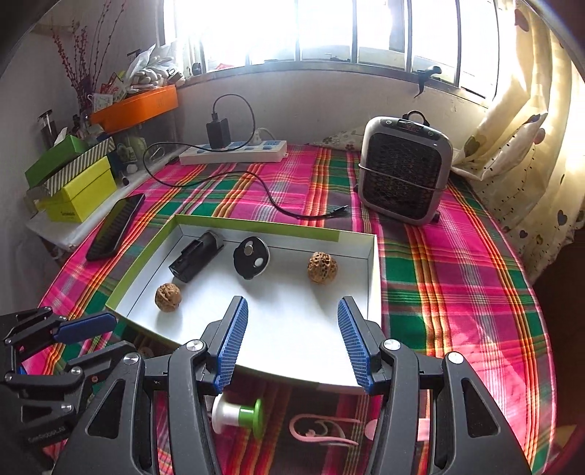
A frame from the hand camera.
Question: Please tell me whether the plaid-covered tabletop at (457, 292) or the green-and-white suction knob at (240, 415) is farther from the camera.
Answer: The plaid-covered tabletop.

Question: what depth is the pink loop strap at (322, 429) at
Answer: 11.2 centimetres.

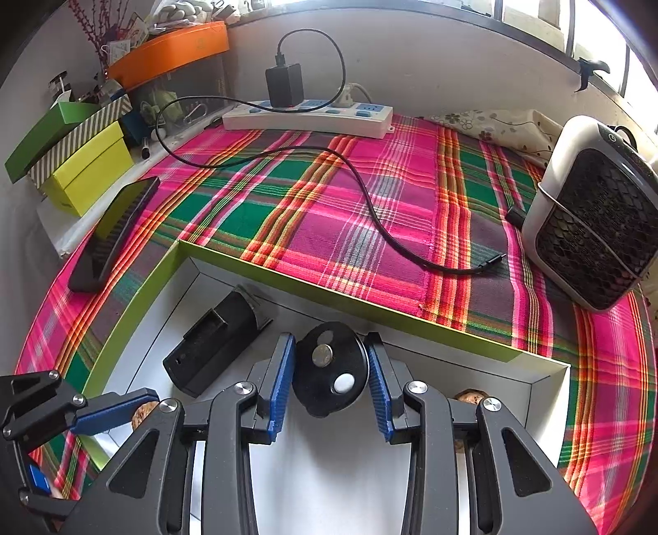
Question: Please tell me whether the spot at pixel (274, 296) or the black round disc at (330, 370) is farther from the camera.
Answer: The spot at pixel (274, 296).

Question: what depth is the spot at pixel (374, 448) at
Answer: 10.1 centimetres.

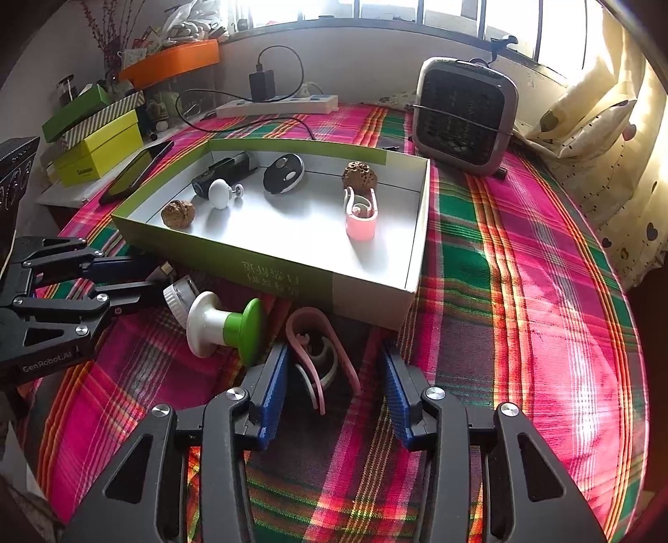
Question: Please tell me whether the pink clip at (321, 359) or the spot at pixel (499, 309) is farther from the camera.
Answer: The spot at pixel (499, 309).

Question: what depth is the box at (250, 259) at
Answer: 12.5 centimetres.

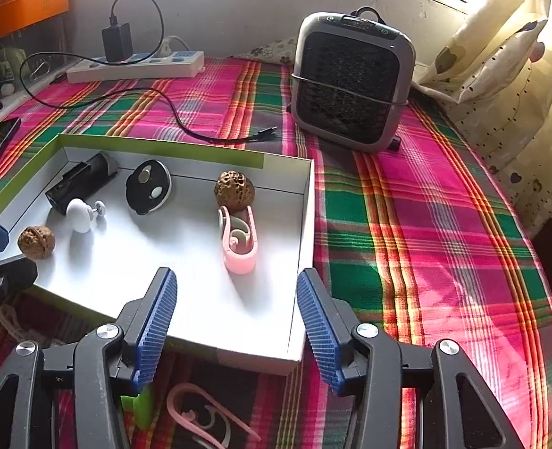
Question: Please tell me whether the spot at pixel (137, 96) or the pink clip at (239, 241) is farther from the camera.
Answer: The spot at pixel (137, 96).

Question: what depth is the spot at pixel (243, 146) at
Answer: 27.5 centimetres.

